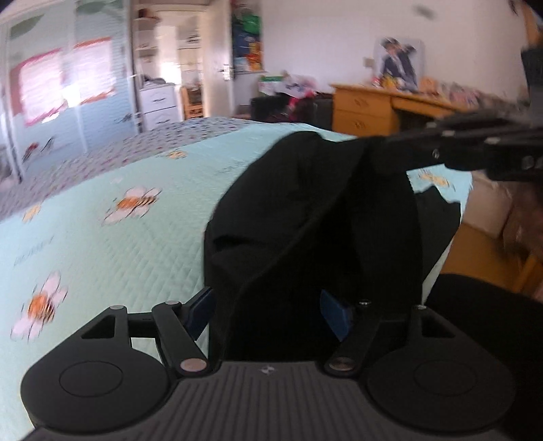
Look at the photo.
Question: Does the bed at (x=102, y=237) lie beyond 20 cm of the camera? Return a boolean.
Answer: true

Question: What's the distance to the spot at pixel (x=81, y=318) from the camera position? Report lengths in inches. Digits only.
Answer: 9.9

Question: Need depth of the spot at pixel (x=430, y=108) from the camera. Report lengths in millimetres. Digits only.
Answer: 1034

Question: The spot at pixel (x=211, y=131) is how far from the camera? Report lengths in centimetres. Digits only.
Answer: 115.3

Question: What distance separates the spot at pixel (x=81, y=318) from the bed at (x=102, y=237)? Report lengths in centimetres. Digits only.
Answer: 20.3

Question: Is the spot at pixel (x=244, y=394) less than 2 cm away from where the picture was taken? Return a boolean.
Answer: false

